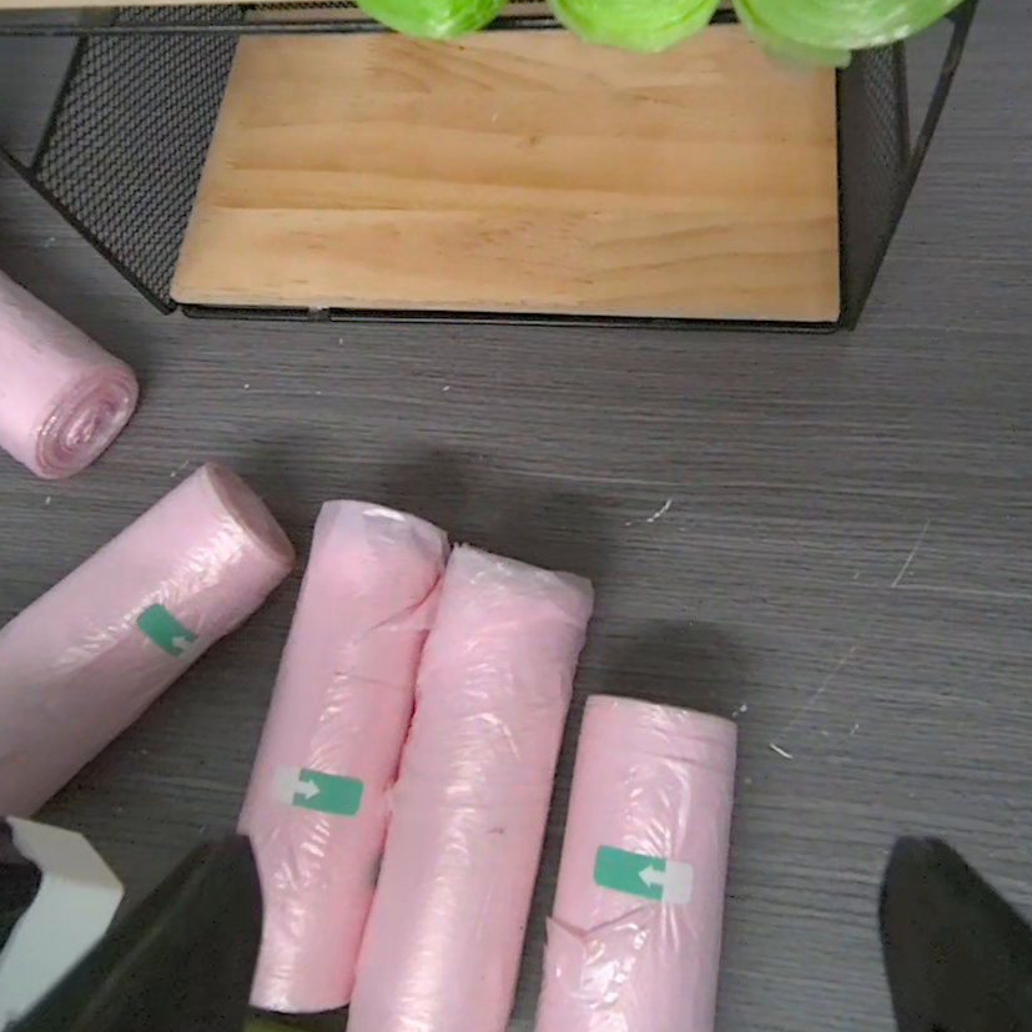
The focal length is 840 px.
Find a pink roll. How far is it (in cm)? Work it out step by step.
Location: (18, 715)
Edge pixels: (31, 604), (134, 718)
Size in the image = sqrt((134 - 31)^2 + (718 - 604)^2) = 154 px
Real size ≈ 5.3 cm
Depth = focal length * real size / size in the image = 840 * 5.3 / 154 = 28.9 cm
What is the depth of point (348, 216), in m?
0.366
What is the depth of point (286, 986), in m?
0.241
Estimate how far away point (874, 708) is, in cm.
28.4
